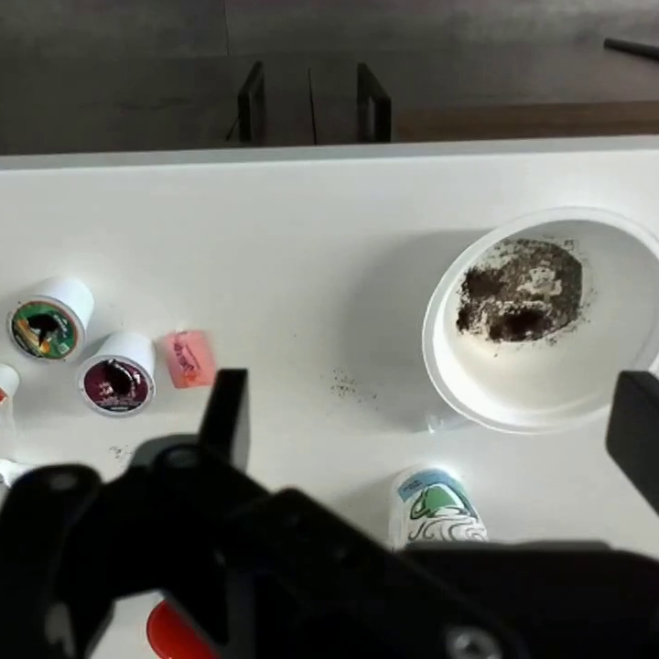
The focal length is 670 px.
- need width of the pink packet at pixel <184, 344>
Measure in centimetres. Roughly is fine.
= 3
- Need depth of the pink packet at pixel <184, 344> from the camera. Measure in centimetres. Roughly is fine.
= 46
